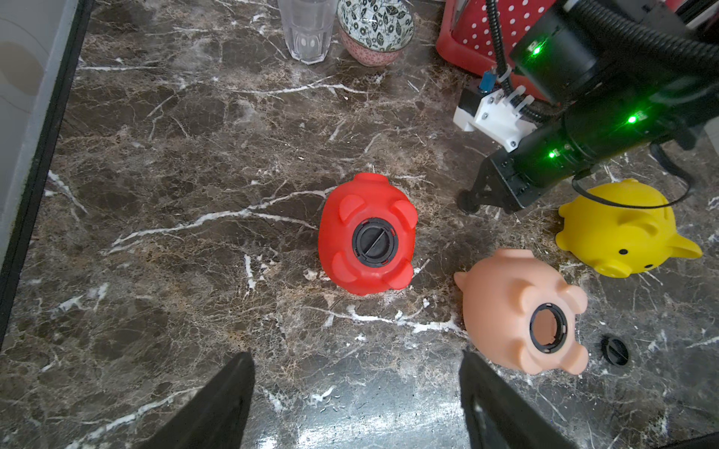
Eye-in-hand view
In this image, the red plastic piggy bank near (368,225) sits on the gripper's right.
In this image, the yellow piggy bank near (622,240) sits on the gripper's right.
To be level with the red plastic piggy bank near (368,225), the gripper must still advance fifteen centimetres.
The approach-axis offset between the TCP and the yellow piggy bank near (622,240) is twenty centimetres.
